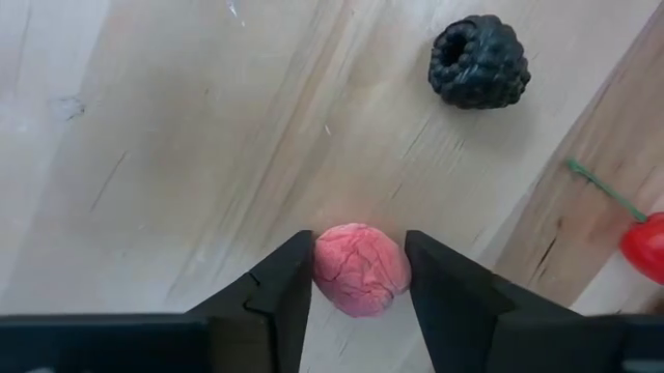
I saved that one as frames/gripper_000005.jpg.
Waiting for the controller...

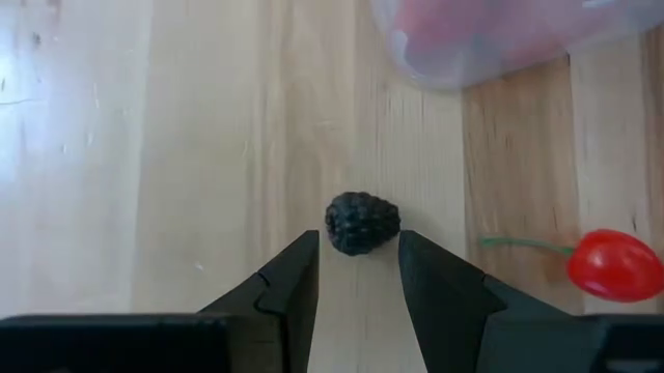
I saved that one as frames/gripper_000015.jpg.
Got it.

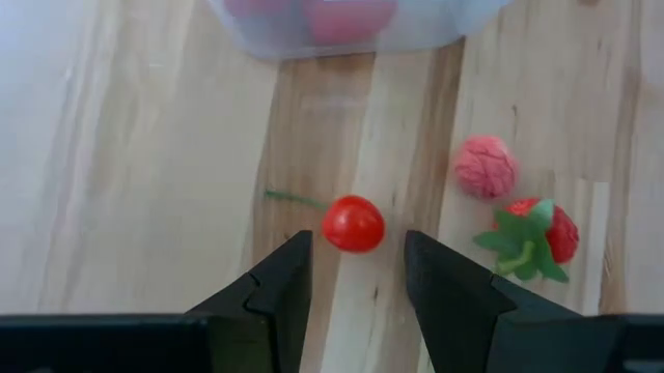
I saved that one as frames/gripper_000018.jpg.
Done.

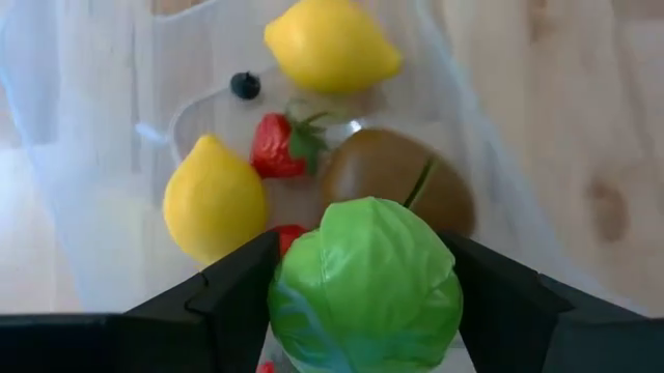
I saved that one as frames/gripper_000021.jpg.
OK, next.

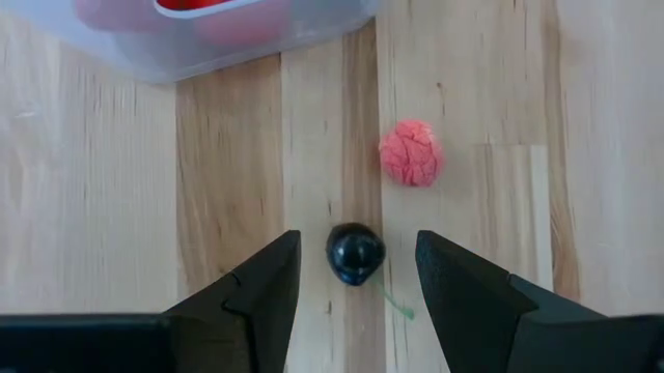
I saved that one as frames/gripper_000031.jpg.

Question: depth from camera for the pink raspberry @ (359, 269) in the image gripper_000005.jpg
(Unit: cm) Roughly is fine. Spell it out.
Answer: Nine centimetres

